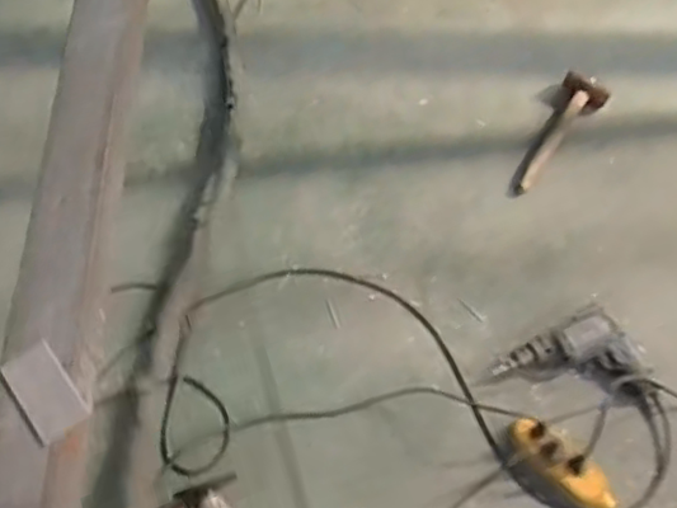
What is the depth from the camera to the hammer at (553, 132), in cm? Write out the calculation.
Edge pixels: (604, 86), (508, 193)
Real size across the line of sight ≈ 26.7 cm
Apparent size = √((604 − 508)² + (193 − 86)²) = 144 px
Focal length ≈ 800 px
Depth = focal length × real size / apparent size = 800 × 26.7 / 144 = 148.3 cm
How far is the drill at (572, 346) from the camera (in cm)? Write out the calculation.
Edge pixels: (483, 382), (608, 315)
Real size across the line of sight ≈ 22.0 cm
Apparent size = √((608 − 483)² + (382 − 315)²) = 142 px
Depth = focal length × real size / apparent size = 800 × 22.0 / 142 = 123.9 cm
